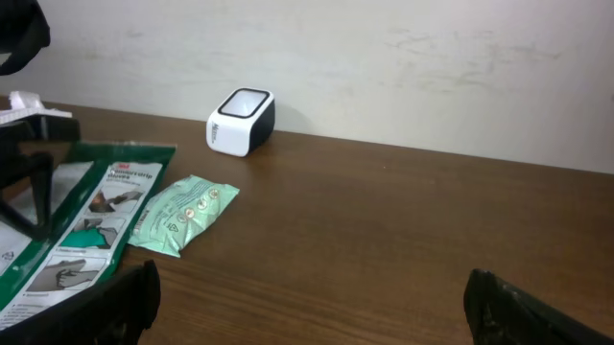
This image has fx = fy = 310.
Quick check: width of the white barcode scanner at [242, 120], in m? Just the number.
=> 0.102
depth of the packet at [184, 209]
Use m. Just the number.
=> 0.339
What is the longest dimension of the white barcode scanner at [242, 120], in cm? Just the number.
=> 14.5
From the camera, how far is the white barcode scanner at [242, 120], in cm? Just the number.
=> 52.7
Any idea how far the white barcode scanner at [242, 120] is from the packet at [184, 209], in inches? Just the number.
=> 9.0
